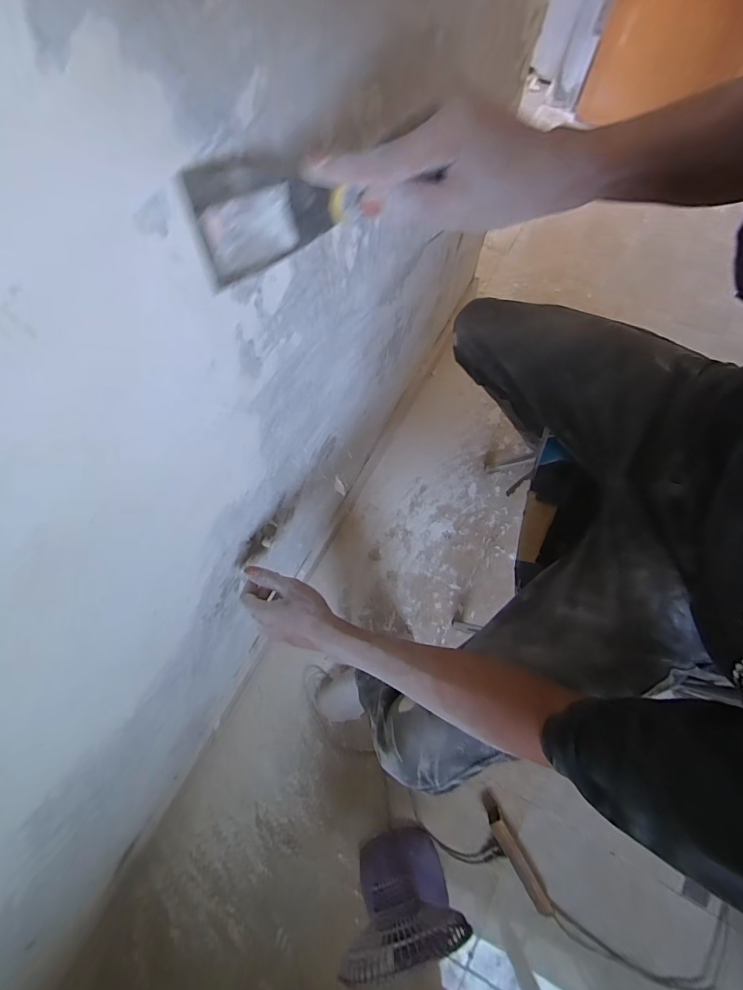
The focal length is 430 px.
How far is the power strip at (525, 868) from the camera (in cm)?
82.8
